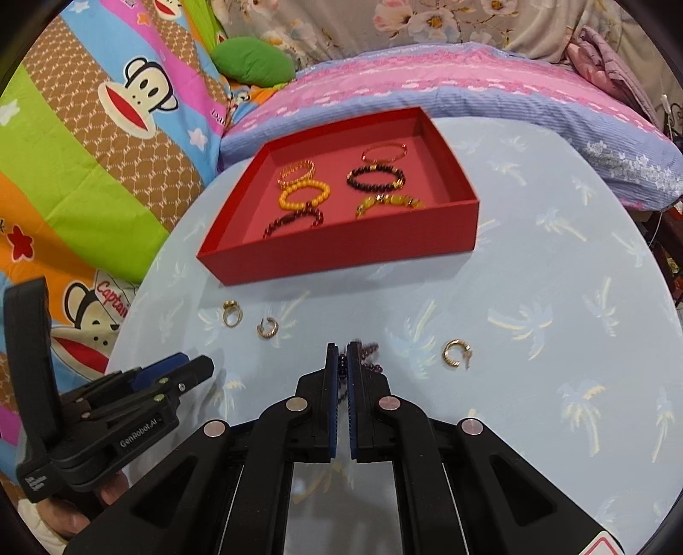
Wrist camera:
Prompt: What's the depth of the surface at (299, 267) in this frame? Give it in m.
Response: About 0.224 metres.

Prompt: depth of the surface at (421, 177)
Give it in m.
Response: The surface at (421, 177) sits about 0.267 metres away.

Prompt: Which lies at the greater depth: the surface at (246, 307) or the surface at (356, 193)?
Response: That's the surface at (356, 193).

